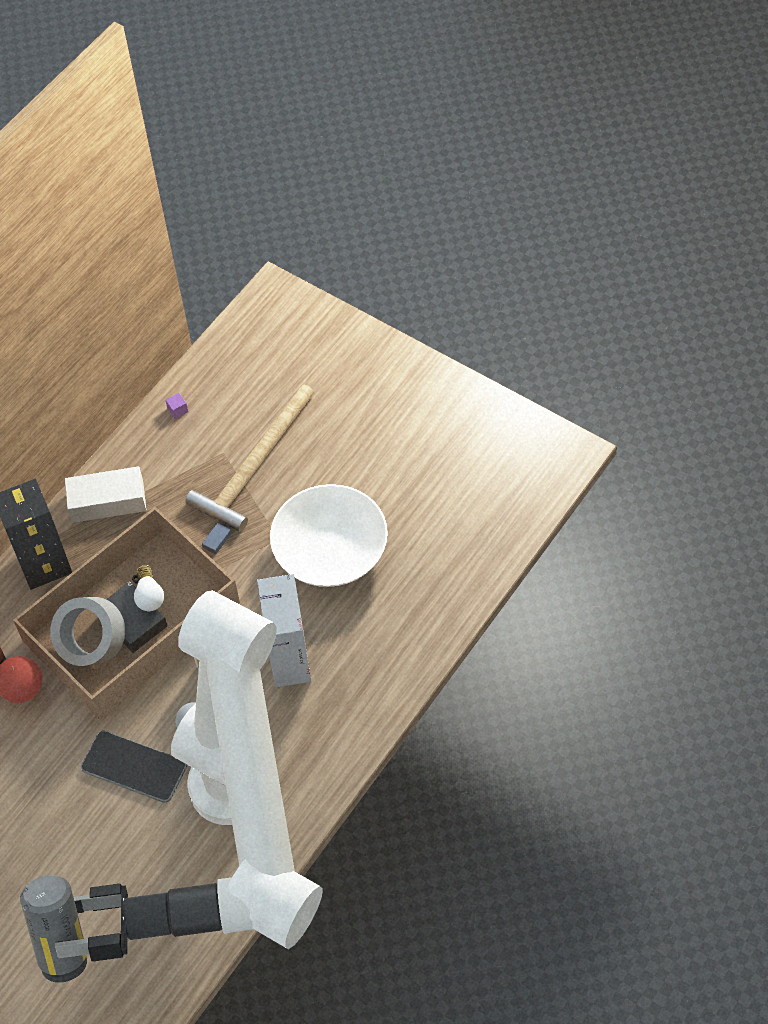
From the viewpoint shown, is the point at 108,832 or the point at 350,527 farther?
the point at 350,527

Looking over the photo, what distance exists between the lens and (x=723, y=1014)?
3290 mm

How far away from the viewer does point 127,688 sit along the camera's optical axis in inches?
116.25

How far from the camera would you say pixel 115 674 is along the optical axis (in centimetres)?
299.0

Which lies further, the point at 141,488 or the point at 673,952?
the point at 673,952

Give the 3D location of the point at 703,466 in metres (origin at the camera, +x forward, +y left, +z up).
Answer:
(3.893, -0.672, 0.096)

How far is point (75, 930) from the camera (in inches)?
97.49

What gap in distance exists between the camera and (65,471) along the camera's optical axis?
146.50 inches

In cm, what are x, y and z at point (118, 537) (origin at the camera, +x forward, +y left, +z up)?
(304.1, 43.6, -4.2)

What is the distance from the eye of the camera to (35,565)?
3.029 m

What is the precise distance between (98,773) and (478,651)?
3.359 ft

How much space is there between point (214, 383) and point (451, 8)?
175.7 cm

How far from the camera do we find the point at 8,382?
133.16 inches

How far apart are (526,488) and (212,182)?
1.561 metres

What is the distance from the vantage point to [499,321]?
13.497 feet

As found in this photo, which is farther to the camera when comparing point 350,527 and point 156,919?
point 350,527

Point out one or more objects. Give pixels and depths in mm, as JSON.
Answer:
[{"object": "hammer", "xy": [249, 467], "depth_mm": 3163}]

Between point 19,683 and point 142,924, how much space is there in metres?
0.588
